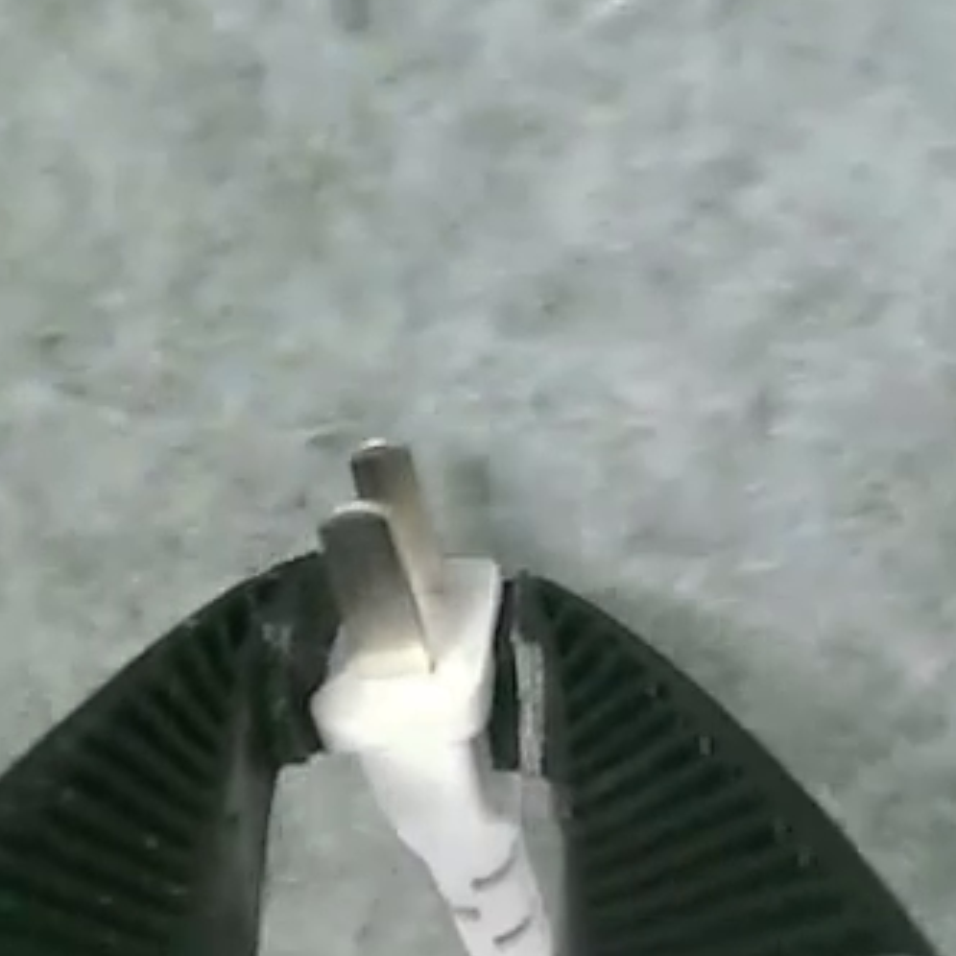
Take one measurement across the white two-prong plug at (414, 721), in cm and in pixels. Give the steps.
Actual size ≈ 1.5 cm
Opposite edges: (320, 735), (492, 711)
Apparent size = sqrt((492 - 320)^2 + (735 - 711)^2) = 174 px
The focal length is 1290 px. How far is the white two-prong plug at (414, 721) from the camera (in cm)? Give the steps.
Depth = focal length * actual size / apparent size = 1290 * 1.5 / 174 = 11.1 cm
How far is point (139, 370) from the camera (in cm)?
13.8
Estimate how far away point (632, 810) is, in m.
0.095
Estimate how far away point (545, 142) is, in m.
0.119
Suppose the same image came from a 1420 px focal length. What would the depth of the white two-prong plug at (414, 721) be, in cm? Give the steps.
Depth = focal length * actual size / apparent size = 1420 * 1.5 / 174 = 12.2 cm
